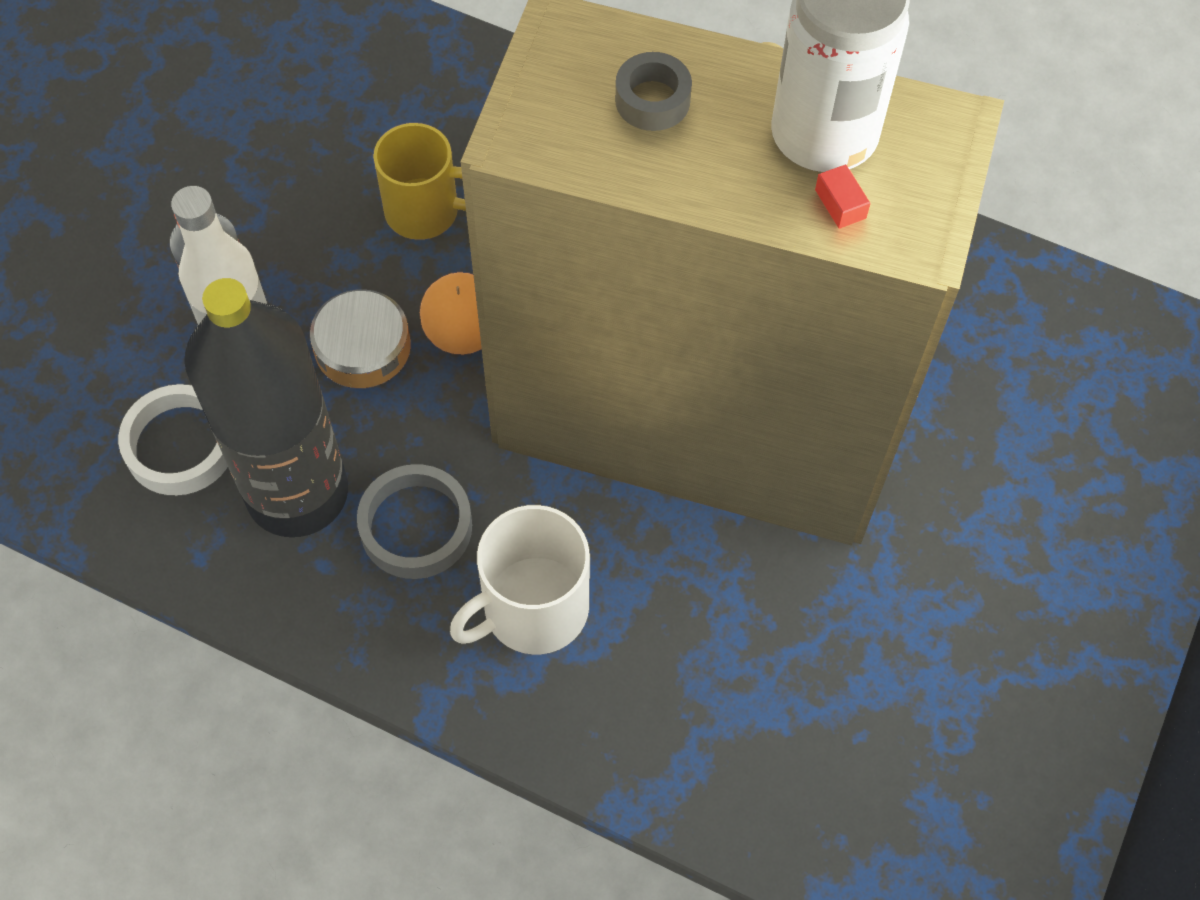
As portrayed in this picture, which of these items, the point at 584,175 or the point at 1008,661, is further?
the point at 1008,661

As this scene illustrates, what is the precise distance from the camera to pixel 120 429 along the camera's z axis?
4.552 feet

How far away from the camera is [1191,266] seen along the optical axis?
244.8cm

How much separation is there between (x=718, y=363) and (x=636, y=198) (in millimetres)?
175

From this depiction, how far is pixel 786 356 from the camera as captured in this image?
3.728 feet

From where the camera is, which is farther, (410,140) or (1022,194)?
(1022,194)

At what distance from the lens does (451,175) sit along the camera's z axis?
145.2cm

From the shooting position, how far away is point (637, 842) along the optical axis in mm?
1259

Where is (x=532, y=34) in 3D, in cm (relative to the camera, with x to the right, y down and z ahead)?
(-4.5, -27.9, 109.9)

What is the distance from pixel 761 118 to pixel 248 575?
0.585m

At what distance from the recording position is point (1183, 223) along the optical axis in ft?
8.145

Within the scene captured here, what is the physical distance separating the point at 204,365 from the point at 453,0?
5.437ft

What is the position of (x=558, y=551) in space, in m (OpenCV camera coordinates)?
(-0.034, 0.083, 1.337)

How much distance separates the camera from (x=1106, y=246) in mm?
2463

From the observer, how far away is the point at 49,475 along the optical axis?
4.574 feet

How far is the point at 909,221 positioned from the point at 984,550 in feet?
1.397

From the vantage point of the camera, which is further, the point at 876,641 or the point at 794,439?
the point at 876,641

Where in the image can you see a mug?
(530, 574)
